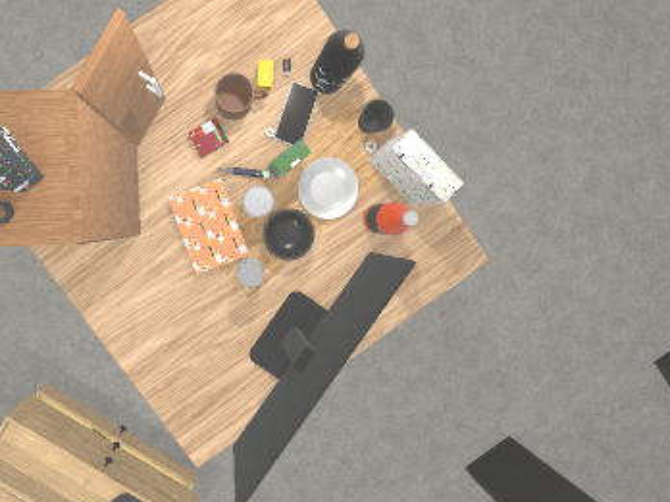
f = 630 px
The camera sees the surface at <411, 416> at a depth of 2.54 meters.
The z-distance from the camera to the surface at <405, 24> is 2.47 meters.
The depth at the bottle located at <337, 62> is 1.36 meters.
The depth of the mug located at <235, 95> is 1.57 meters.
The distance from the camera to the surface at <220, 272> is 1.59 meters.
Measured in 3D, the distance from the box located at <208, 137> to the bottle located at <337, 62> is 0.38 meters.
In the depth comparison of the box located at <208, 137> and the surface at <41, 351>, the closer one is the box located at <208, 137>.
